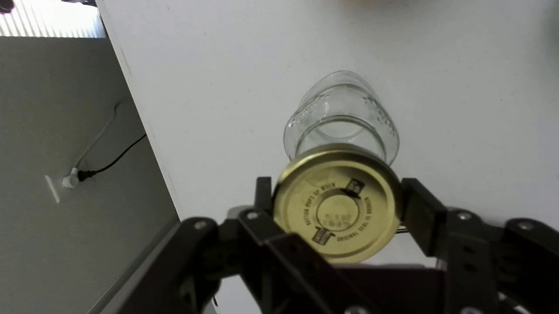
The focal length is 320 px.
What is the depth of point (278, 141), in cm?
39.9
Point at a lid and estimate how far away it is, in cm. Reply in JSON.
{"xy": [338, 188], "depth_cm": 15.8}
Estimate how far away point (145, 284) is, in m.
0.086
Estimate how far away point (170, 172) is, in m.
0.444
